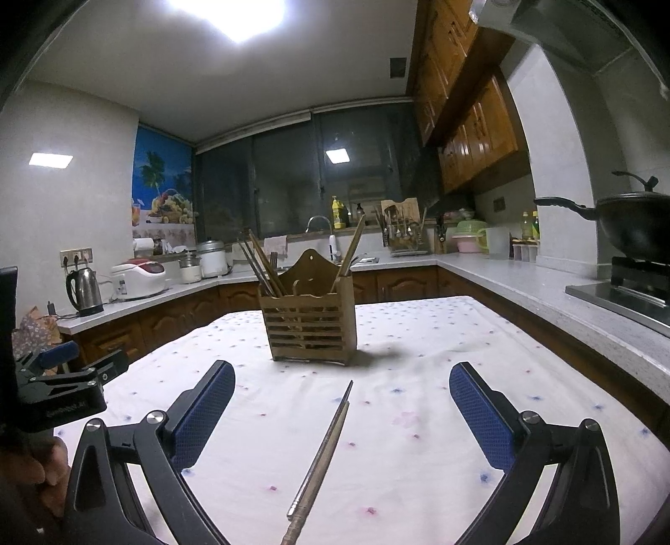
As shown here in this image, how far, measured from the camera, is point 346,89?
1.725 metres

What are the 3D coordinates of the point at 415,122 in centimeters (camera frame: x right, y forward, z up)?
(66.6, 189.1, 147.0)

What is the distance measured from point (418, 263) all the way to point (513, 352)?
3.715 feet

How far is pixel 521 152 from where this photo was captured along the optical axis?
2.362 ft

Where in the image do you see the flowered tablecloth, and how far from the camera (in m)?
(419, 377), 0.322 m

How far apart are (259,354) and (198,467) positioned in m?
0.293

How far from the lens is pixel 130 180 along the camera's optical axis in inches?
51.14

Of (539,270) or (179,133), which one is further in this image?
(179,133)

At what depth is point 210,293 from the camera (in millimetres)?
1552

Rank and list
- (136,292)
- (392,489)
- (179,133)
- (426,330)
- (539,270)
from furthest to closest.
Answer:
(179,133) → (136,292) → (539,270) → (426,330) → (392,489)

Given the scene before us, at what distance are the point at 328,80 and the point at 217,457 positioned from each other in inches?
90.27

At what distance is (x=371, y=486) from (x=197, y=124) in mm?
2745

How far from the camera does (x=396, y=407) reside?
267mm

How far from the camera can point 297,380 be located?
14.07 inches

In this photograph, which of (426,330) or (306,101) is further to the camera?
(306,101)

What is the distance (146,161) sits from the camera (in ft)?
5.052

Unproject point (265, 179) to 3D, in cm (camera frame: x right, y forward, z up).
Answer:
(-70.6, 221.0, 101.8)

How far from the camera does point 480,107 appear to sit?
2.924ft

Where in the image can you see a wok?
[632,227]
